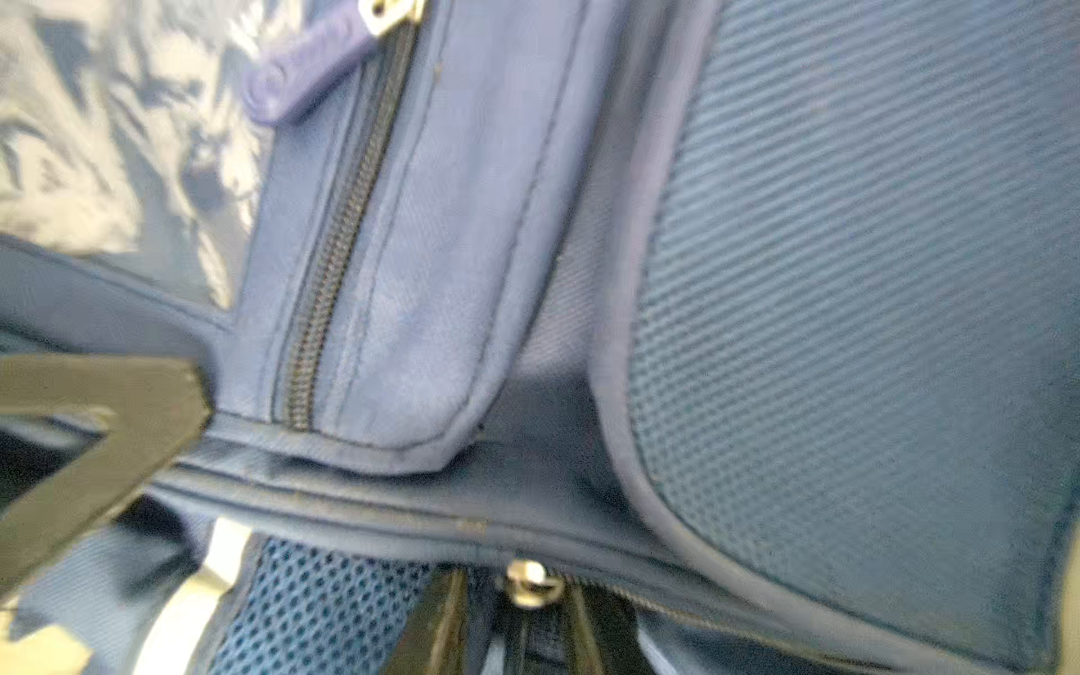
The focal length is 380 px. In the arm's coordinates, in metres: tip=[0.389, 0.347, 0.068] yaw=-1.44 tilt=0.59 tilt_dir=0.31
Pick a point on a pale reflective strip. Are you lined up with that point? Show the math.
Pale reflective strip: at (223, 566)
Where the gripper would land: (515, 555)
Gap right in the image: about -0.074 m
Gap up in the image: about -0.002 m
Image right, in the arm's axes = (cos(yaw), sin(yaw)) = (cos(-1.44), sin(-1.44)) = (0.130, -0.991)
Image up, in the arm's axes = (-sin(yaw), cos(yaw)) = (0.991, 0.130)
Move = gap right * image right + gap up * image up = -0.074 * (0.130, -0.991) + (-0.002) * (0.991, 0.130) = (-0.012, 0.073) m
Target = tip + move = (0.389, 0.347) + (-0.012, 0.073) = (0.377, 0.420) m
Distance to move = sqrt((-0.012)^2 + 0.073^2) = 0.074 m
Lined up (within 0.02 m)? 0.074 >= 0.02, so no
